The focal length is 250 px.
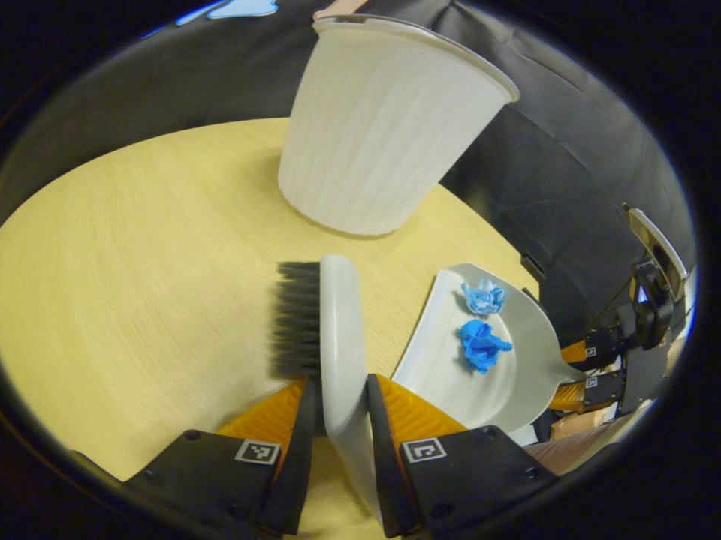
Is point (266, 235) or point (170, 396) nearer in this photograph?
point (170, 396)

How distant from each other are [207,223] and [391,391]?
0.281 m

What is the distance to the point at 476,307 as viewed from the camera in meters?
0.295

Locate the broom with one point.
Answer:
(340, 337)

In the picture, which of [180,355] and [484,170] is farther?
[484,170]

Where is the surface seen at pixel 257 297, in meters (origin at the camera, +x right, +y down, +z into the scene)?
(-0.099, 0.030, 0.217)

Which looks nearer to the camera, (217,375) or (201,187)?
(217,375)

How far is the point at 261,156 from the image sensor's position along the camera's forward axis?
1.233 feet

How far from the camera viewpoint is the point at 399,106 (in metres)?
0.152

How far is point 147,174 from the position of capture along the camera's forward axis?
245mm

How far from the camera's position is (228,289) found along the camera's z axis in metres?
0.210

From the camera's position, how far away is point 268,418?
0.284 feet

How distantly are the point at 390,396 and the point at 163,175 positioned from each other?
43.8cm

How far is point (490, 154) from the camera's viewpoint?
0.664 m

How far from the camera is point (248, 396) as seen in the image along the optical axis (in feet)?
0.501

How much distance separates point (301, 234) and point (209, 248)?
0.382ft

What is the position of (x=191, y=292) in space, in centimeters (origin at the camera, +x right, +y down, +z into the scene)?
(-16.4, 2.5, 19.1)

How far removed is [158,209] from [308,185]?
20.8 centimetres
